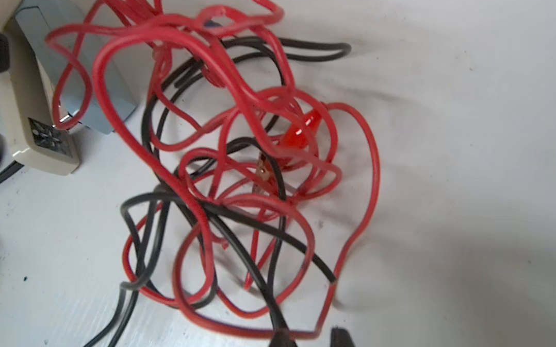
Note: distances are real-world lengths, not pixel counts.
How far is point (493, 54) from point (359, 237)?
10.9 centimetres

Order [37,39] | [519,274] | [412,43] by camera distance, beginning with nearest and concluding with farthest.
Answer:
[519,274]
[412,43]
[37,39]

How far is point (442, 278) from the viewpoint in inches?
5.96

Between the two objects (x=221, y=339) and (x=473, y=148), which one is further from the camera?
(x=221, y=339)

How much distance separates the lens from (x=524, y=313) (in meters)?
0.14

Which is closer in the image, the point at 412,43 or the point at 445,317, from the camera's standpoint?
the point at 445,317

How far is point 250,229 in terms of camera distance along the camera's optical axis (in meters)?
0.19

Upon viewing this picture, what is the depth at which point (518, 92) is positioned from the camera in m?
0.15

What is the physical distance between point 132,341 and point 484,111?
216 millimetres

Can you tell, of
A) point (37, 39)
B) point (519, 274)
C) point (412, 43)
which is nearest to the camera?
point (519, 274)

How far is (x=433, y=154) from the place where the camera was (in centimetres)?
16.4

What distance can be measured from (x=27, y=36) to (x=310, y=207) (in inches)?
8.71

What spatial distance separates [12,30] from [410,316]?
307mm

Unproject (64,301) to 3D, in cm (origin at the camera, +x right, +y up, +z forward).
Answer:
(-12.7, -7.1, 22.6)

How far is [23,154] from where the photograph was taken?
0.713 feet

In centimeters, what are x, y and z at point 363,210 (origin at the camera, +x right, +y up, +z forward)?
(4.4, -1.7, 17.0)

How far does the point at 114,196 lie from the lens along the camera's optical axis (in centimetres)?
23.1

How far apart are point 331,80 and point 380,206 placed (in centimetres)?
7.2

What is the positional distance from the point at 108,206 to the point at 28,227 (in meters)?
0.07

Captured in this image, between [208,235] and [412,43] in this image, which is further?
[412,43]

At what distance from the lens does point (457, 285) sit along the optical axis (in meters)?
0.15

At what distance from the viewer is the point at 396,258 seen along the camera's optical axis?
0.526 ft

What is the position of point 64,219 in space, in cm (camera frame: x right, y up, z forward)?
(-13.7, -2.7, 24.2)
